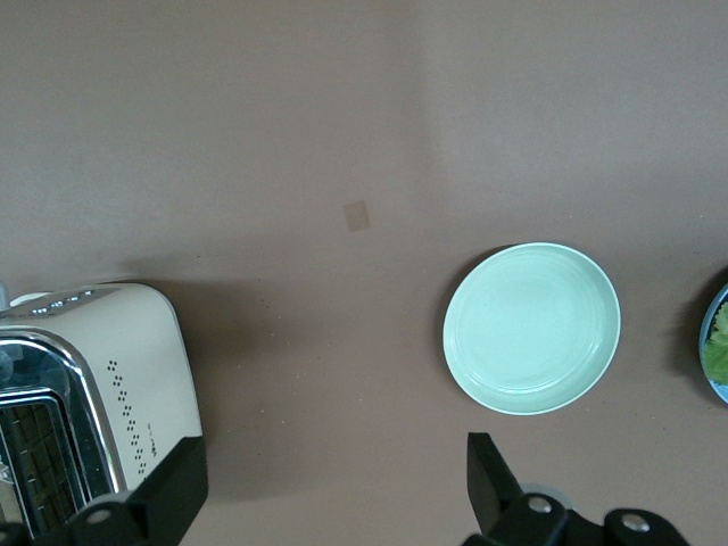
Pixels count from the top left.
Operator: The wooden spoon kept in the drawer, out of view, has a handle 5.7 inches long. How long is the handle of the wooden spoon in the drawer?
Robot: 5.7 inches
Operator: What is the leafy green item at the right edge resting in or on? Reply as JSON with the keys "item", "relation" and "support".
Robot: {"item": "leafy green item", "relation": "in or on", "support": "blue-rimmed dish"}
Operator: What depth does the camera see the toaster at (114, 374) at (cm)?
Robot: That's 34.4cm.
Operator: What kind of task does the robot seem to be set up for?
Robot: Probably preparing food
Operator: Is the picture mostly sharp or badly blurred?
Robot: Mostly sharp
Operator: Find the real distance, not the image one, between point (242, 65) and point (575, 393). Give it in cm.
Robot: ~50.5cm
